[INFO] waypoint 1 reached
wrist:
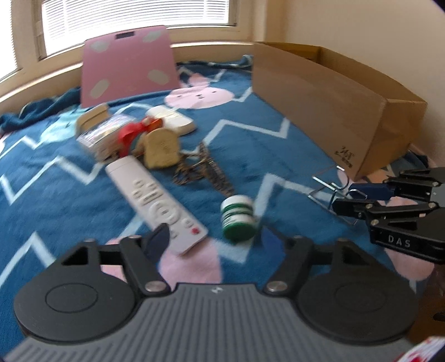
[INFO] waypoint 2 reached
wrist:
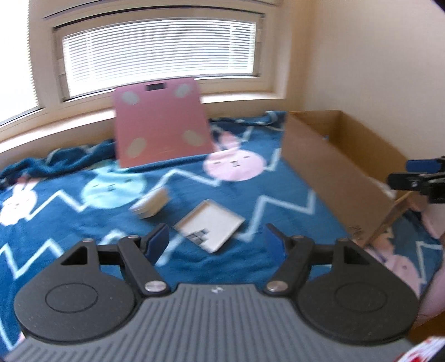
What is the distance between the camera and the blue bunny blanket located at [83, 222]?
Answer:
About 13.5 in
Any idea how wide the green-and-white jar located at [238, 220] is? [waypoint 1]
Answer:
About 1.2 in
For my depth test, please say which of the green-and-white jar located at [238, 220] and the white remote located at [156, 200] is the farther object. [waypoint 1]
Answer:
The white remote
